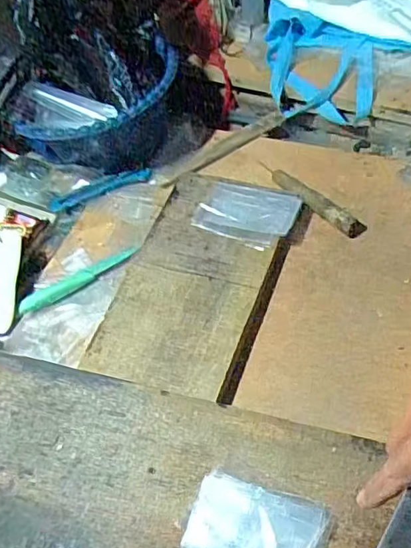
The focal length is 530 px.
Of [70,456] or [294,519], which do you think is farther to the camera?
[70,456]

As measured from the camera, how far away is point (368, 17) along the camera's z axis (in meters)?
0.813

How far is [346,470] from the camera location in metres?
0.459

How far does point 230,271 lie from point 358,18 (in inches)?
18.15

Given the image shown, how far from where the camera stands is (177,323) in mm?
604

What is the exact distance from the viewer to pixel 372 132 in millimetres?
785

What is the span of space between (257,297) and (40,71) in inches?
17.50

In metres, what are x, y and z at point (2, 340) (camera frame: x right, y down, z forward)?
(-0.238, 0.082, 0.669)

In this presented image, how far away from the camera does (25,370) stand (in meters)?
0.556

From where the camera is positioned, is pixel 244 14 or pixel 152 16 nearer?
pixel 152 16

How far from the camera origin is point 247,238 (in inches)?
26.13

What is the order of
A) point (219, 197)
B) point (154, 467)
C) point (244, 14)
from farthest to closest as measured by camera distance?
point (244, 14)
point (219, 197)
point (154, 467)

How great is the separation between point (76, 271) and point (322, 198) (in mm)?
325

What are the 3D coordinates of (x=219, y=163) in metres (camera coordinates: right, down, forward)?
(0.023, -0.152, 0.778)

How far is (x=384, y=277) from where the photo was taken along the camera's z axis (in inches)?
24.47

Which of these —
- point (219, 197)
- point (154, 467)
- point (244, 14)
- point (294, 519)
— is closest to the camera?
point (294, 519)

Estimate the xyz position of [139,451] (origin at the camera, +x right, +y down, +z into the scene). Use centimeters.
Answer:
(-6.1, 16.7, 49.4)

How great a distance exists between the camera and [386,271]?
62.7 centimetres

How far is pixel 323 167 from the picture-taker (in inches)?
29.13

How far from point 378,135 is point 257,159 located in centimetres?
18.5

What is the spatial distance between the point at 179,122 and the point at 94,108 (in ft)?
0.381

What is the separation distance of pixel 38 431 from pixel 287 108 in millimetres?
585

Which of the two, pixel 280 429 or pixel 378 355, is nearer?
pixel 280 429
